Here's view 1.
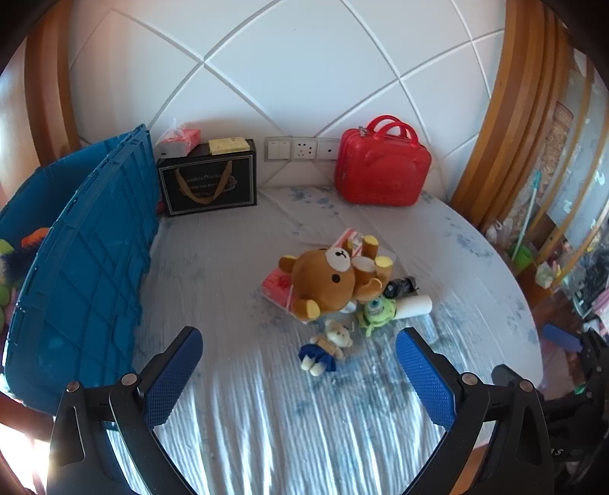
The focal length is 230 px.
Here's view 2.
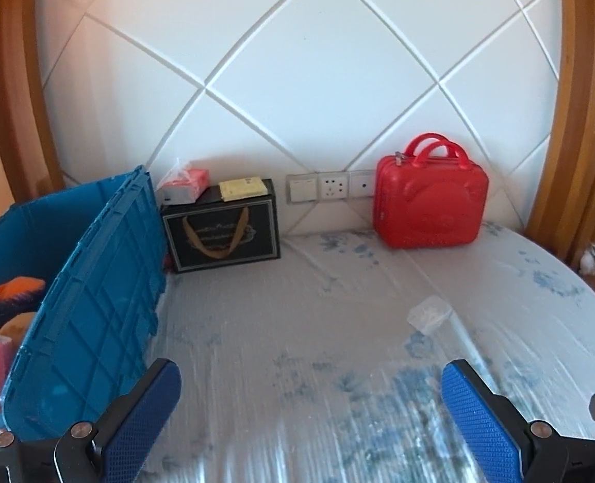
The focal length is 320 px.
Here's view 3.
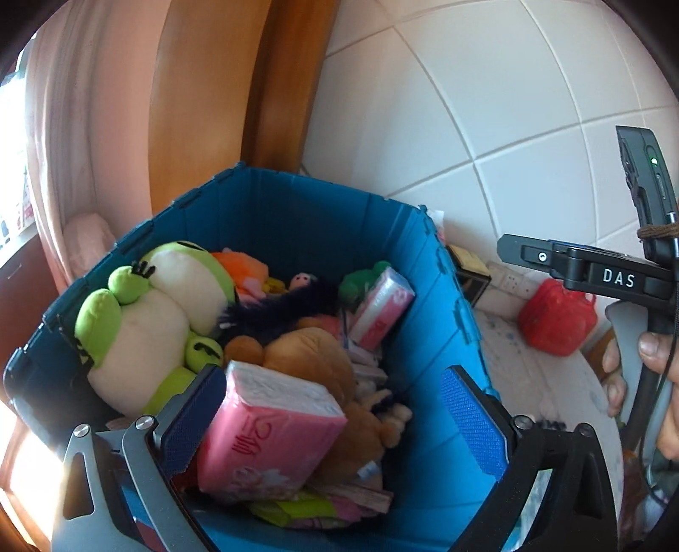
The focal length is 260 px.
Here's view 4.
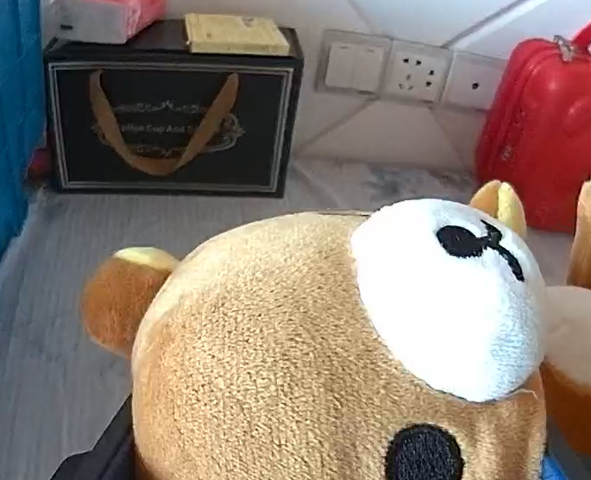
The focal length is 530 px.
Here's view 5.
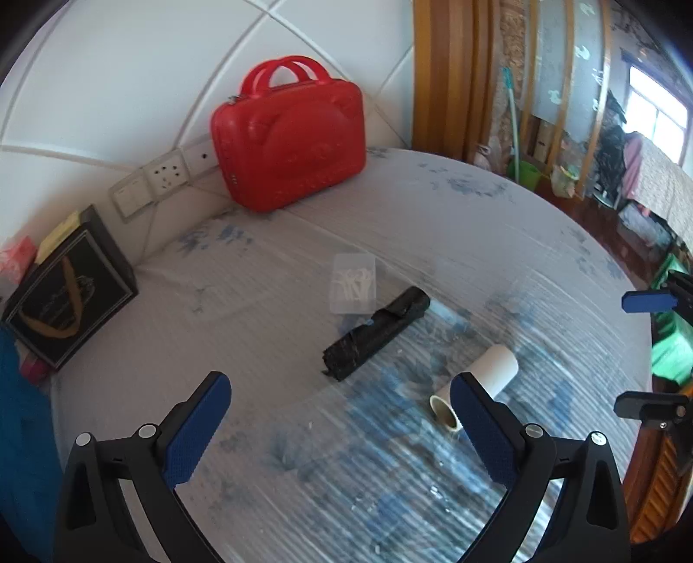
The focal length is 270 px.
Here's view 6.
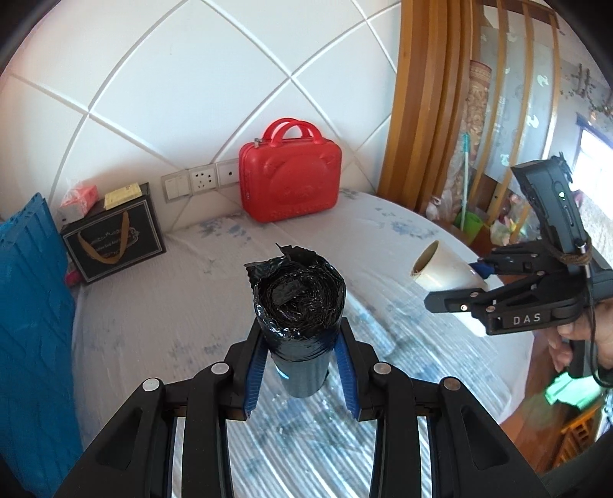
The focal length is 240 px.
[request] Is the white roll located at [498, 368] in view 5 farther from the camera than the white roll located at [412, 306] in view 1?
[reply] no
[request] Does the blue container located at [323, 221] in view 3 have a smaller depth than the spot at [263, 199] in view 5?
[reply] no
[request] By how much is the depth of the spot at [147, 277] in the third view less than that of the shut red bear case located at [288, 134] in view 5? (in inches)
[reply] 7.9 inches
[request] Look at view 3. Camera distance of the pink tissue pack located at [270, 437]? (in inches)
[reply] about 6.0 inches
